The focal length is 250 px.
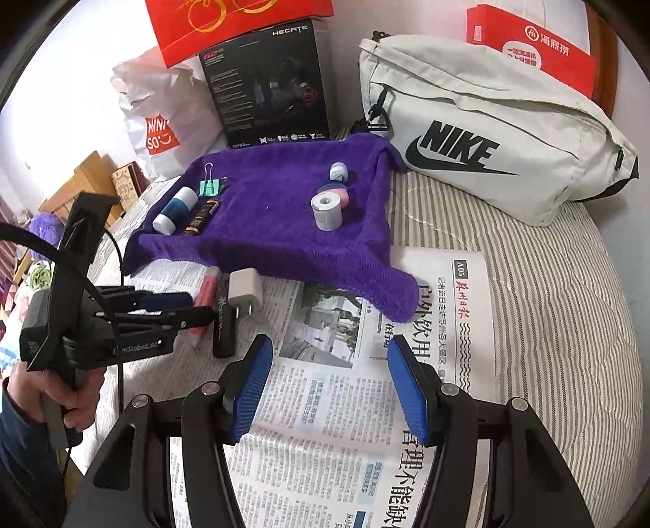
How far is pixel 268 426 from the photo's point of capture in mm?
157

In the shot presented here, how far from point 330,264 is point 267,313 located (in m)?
0.073

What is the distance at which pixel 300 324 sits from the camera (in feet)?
0.691

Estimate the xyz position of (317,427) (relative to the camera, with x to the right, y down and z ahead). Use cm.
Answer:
(-0.9, 10.7, 15.4)

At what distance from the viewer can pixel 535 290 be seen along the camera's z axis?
19.1 centimetres

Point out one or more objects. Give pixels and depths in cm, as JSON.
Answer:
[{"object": "Miniso bag", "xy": [163, 122], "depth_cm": 30.8}, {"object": "black Hecate box", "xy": [268, 85], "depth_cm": 31.8}, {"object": "Nike bag", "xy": [488, 134], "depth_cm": 19.9}, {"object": "newspaper", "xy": [366, 406], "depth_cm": 16.1}]

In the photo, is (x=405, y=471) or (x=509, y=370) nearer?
(x=405, y=471)

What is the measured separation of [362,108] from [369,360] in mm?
457

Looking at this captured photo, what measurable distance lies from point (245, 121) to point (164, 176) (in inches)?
8.83

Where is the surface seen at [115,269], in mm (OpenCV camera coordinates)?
(-350, -12, 296)

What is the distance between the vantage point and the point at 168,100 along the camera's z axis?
27.9 cm

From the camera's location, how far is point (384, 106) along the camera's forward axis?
258mm

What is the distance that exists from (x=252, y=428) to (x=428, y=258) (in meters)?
0.212

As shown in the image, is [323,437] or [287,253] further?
[287,253]

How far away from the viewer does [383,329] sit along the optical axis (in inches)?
7.76

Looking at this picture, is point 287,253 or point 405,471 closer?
point 405,471

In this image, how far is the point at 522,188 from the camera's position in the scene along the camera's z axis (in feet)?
0.688

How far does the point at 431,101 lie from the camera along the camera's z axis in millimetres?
226
